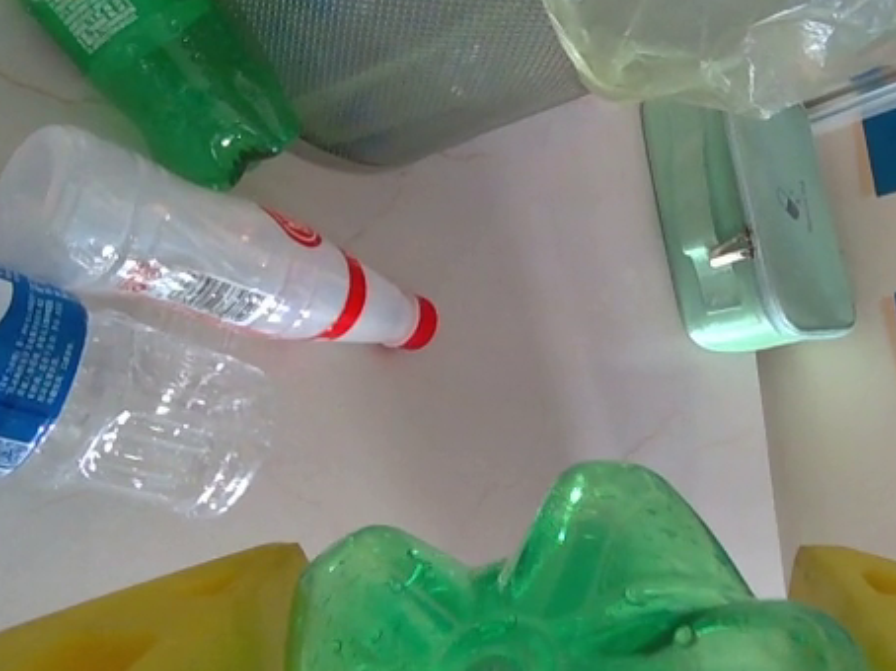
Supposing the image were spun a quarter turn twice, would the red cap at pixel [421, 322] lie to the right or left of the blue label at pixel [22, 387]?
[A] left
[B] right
A

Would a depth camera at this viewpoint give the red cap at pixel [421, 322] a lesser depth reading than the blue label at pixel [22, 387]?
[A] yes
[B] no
B

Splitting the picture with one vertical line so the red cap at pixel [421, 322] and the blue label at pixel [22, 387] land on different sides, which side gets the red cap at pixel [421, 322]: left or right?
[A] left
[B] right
B

